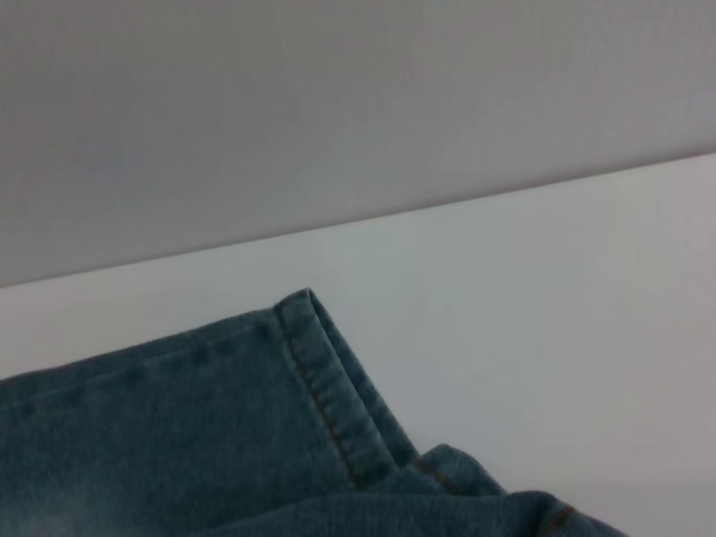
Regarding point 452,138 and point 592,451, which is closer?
point 592,451

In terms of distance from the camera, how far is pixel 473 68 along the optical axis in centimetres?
29.7

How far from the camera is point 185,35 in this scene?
0.265 m

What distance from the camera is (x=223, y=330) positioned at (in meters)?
0.299

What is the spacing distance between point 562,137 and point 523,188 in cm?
3.4

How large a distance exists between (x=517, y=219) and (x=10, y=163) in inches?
9.06

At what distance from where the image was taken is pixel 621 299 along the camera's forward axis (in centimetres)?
28.9

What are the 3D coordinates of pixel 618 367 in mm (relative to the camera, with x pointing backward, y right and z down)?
(-264, 98, 38)

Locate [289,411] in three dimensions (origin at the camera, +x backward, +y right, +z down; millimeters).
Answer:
(-264, -30, 55)

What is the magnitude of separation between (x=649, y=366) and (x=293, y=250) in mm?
168

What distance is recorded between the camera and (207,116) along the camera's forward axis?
0.955ft

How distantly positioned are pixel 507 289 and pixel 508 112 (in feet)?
0.275

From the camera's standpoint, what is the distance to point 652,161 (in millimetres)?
356

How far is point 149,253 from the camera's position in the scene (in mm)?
342

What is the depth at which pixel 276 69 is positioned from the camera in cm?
28.1

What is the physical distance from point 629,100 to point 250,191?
0.185m

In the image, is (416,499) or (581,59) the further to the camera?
(581,59)

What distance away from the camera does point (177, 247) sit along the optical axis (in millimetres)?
342

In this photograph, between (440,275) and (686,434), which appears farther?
(440,275)

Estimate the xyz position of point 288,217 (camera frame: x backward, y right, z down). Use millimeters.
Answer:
(-341, -39, -26)

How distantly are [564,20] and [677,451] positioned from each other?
0.581 ft
